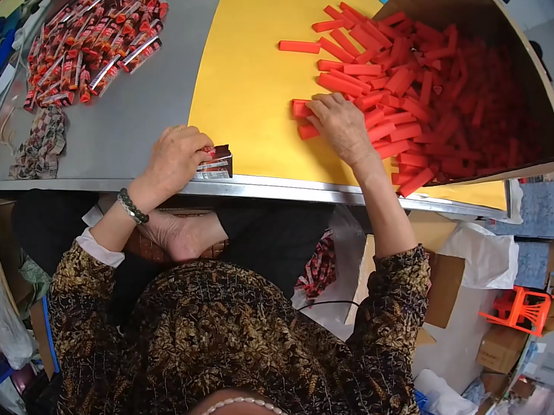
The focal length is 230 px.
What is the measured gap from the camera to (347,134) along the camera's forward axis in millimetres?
314

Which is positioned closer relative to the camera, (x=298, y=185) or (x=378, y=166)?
(x=378, y=166)

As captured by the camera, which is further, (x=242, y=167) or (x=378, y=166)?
(x=242, y=167)

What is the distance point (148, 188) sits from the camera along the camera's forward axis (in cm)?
25.6

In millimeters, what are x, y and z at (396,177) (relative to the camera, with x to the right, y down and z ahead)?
(235, -60, 415)

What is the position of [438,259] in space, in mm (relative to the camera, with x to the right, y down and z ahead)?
(702, 219, 814)

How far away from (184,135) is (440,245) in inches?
41.09

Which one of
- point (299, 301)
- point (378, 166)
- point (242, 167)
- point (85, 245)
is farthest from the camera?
point (299, 301)

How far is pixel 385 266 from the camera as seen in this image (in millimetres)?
304

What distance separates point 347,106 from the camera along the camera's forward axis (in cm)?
31.7

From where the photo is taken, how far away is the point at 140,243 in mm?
472

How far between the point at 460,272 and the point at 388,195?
715 millimetres

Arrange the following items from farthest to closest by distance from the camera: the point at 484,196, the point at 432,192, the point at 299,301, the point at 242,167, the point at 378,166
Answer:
the point at 299,301, the point at 484,196, the point at 432,192, the point at 242,167, the point at 378,166

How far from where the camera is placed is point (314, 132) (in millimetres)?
381

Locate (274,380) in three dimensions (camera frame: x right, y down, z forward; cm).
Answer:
(-0.2, 18.1, 19.5)

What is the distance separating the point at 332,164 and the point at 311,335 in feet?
0.928

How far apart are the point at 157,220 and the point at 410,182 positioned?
0.523 meters

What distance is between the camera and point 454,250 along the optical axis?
75.9cm

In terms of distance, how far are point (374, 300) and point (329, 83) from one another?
1.226ft

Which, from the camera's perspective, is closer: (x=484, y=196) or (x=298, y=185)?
(x=298, y=185)

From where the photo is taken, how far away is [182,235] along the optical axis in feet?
1.465

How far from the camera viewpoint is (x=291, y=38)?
1.267 feet

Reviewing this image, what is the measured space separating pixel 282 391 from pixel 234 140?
1.171ft
